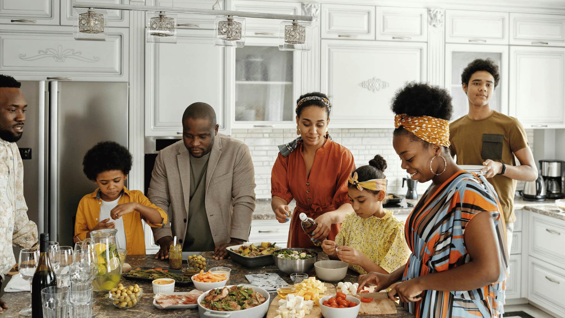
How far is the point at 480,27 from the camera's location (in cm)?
407

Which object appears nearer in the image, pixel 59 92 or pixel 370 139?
pixel 59 92

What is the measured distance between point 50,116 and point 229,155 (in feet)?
5.34

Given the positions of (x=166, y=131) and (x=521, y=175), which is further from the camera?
(x=166, y=131)

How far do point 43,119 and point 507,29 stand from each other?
3.96 meters

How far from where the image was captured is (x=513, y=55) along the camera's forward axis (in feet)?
13.5

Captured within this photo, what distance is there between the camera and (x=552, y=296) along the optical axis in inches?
148

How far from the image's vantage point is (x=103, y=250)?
1.65m

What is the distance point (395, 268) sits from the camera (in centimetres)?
189

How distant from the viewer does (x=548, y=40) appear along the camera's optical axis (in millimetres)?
4199

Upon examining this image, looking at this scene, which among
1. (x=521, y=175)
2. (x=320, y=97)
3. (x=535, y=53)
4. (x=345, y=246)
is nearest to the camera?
(x=345, y=246)

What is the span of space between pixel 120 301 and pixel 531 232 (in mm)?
3621

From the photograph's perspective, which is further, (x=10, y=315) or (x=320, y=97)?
(x=320, y=97)

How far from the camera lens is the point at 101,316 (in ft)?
4.74

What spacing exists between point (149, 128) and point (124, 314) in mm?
2268

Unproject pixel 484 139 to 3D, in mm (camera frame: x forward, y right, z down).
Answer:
(3014, 1337, -128)

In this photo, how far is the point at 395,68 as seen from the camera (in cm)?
400

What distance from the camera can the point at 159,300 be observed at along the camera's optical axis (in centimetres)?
152

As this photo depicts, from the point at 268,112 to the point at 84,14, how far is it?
2.01 m

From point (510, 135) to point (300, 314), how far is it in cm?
222

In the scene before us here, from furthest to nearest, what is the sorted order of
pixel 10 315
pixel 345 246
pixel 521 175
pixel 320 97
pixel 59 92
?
1. pixel 59 92
2. pixel 521 175
3. pixel 320 97
4. pixel 345 246
5. pixel 10 315

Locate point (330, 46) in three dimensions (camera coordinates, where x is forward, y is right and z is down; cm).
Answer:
(390, 41, -96)

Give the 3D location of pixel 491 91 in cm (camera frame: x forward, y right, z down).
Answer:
(302, 139, -45)
